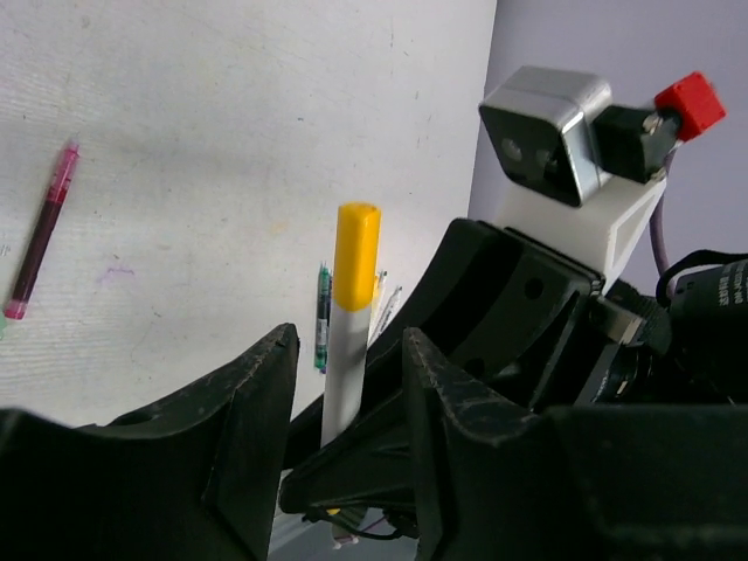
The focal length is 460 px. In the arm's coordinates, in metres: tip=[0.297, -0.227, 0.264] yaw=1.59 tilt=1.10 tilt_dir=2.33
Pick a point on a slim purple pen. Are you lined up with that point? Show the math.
Slim purple pen: pixel (37, 244)
Going straight down, the gripper lands at: (348, 336)
Gap right in the image ≈ 0.001 m
Gap up in the image ≈ 0.009 m
Image right, in the arm's axes = (cos(yaw), sin(yaw)) = (cos(1.59), sin(1.59)) = (-0.019, 1.000)
Image up, in the arm's axes = (-sin(yaw), cos(yaw)) = (-1.000, -0.019)
Move = gap right × image right + gap up × image up = 0.001 × (-0.019, 1.000) + 0.009 × (-1.000, -0.019) = (-0.009, 0.001) m
New position = tip + move = (0.297, -0.227) + (-0.009, 0.001) = (0.288, -0.226) m
Distance to move = √((-0.009)² + 0.001²) = 0.009 m
Lined up (within 0.02 m)? 0.009 < 0.02, so yes
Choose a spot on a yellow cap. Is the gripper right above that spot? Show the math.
Yellow cap: pixel (359, 219)
Going straight down, the gripper lands at: (348, 336)
Gap right in the image ≈ -0.009 m, after correcting for the viewing angle (in raw pixels, the point is right of the landing spot)
Gap up in the image ≈ 0.039 m
Image right, in the arm's axes = (cos(yaw), sin(yaw)) = (cos(1.59), sin(1.59)) = (-0.019, 1.000)
Image up, in the arm's axes = (-sin(yaw), cos(yaw)) = (-1.000, -0.019)
Move = gap right × image right + gap up × image up = -0.009 × (-0.019, 1.000) + 0.039 × (-1.000, -0.019) = (-0.039, -0.010) m
New position = tip + move = (0.297, -0.227) + (-0.039, -0.010) = (0.258, -0.237) m
Distance to move = √((-0.039)² + (-0.010)²) = 0.040 m
Lined up (within 0.02 m)? 0.040 ≥ 0.02, so no
